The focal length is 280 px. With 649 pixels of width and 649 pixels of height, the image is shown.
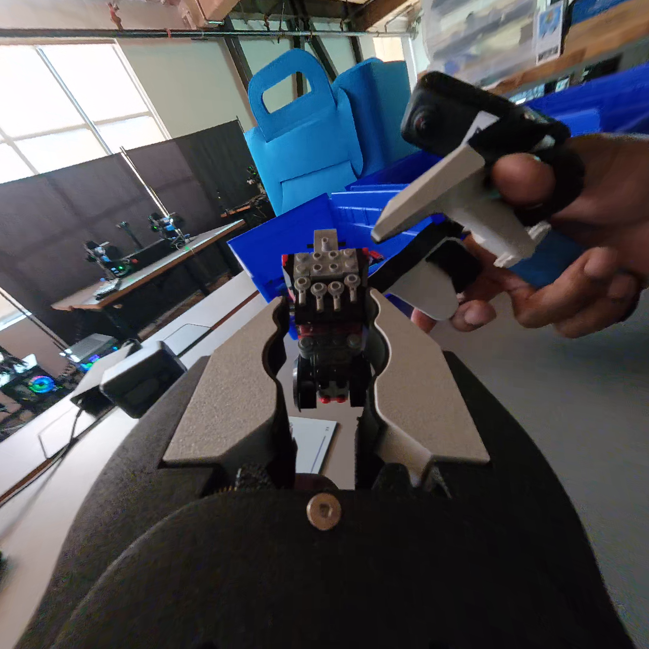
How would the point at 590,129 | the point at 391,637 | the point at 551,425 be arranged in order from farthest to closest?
the point at 590,129, the point at 551,425, the point at 391,637

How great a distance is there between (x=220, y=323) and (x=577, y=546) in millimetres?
486

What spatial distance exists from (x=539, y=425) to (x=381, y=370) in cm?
13.9

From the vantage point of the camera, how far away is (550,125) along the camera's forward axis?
0.469 ft

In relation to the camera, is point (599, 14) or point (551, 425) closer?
point (551, 425)

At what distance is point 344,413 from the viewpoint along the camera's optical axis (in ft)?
0.745

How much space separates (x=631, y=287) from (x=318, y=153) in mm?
549

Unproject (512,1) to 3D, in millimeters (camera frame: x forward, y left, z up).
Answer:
(1089, -738, 1273)

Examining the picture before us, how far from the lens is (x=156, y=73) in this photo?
136.36 inches

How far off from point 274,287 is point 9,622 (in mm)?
408

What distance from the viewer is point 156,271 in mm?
1797

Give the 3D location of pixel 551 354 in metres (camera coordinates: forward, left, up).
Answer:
(0.204, -0.166, -0.022)

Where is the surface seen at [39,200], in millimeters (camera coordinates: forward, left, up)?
(2583, 2689, 1178)

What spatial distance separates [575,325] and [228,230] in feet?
7.486

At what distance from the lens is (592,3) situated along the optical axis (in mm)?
958

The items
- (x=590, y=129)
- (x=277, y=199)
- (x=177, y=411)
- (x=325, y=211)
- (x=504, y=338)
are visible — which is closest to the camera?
(x=177, y=411)

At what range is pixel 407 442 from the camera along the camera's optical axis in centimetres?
6.6

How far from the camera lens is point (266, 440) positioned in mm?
70

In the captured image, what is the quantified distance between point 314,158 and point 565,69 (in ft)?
3.877

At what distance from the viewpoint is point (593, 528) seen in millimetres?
126

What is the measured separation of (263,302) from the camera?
19.03 inches

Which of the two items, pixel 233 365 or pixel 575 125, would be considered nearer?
pixel 233 365

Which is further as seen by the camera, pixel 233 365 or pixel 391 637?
pixel 233 365
